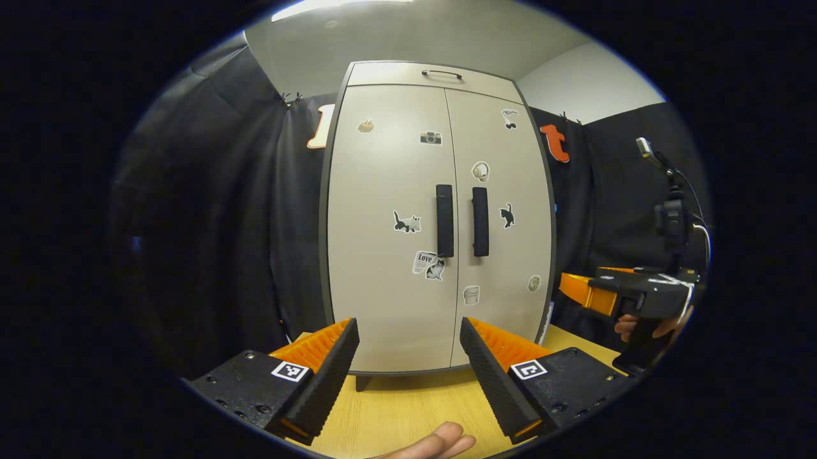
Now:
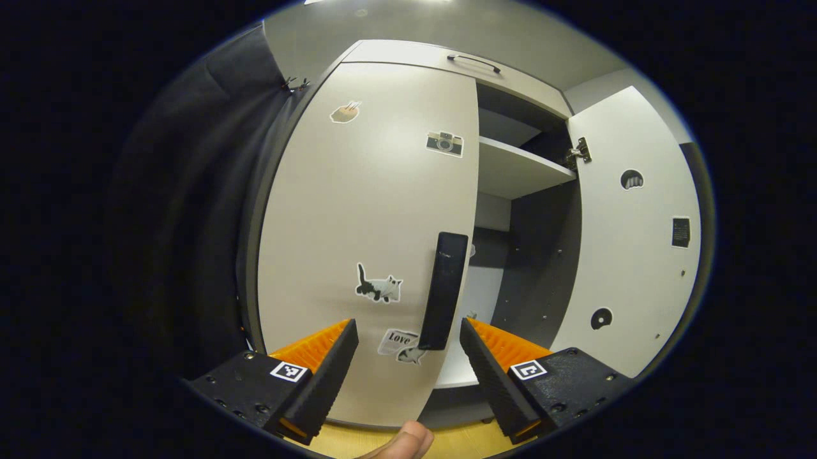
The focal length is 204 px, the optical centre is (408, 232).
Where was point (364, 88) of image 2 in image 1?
[373, 108]
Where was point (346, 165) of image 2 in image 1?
[376, 158]
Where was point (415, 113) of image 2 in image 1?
[409, 122]
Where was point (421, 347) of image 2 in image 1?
[440, 256]
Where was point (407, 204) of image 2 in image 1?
[416, 176]
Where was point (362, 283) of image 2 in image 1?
[398, 223]
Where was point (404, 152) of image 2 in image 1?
[409, 149]
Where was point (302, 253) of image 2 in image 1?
[358, 211]
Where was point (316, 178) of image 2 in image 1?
[359, 168]
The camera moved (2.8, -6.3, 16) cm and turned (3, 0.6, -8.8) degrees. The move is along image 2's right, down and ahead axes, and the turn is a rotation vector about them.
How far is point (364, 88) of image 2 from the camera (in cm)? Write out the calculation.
In image 1: (373, 108)
Lens distortion: too large to triangulate
Depth ≈ 21.9 cm
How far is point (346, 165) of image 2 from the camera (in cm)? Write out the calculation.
In image 1: (376, 158)
Lens distortion: too large to triangulate
Depth ≈ 21.0 cm
